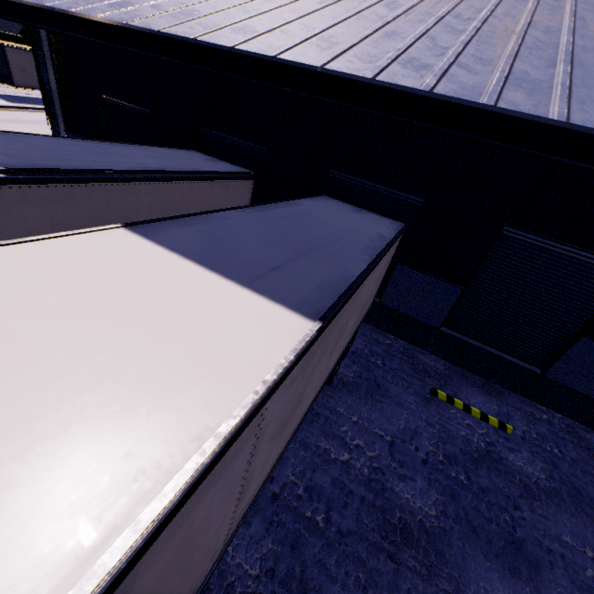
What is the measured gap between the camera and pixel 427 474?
6418 mm

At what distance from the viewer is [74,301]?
2223 millimetres

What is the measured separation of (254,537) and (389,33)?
7063 millimetres

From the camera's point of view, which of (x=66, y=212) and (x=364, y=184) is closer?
(x=66, y=212)

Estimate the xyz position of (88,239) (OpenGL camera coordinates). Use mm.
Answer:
(-2154, 590, -3070)

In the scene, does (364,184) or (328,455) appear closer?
(328,455)

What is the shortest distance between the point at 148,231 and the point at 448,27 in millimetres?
4243

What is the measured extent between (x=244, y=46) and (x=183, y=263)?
2191 mm

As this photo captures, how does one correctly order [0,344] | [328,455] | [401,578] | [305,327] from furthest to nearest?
[328,455], [401,578], [305,327], [0,344]

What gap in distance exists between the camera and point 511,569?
17.2ft

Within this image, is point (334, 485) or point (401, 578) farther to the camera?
point (334, 485)

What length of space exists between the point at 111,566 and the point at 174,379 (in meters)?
0.92

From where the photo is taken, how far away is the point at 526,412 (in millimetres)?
8992

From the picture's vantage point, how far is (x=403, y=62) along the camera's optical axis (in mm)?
2697

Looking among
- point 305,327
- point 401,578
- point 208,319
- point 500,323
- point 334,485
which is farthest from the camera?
point 500,323

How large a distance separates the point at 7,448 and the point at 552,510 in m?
9.39

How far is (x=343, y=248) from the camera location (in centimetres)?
505

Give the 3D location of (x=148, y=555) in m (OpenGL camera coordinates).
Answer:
(-0.68, -1.18, -1.35)

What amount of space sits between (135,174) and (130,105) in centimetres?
798

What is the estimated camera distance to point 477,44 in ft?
10.1

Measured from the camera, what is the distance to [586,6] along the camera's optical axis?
419 centimetres

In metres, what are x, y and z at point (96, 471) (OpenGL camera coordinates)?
(-0.89, -0.77, -1.31)

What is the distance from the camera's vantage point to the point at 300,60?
267 cm
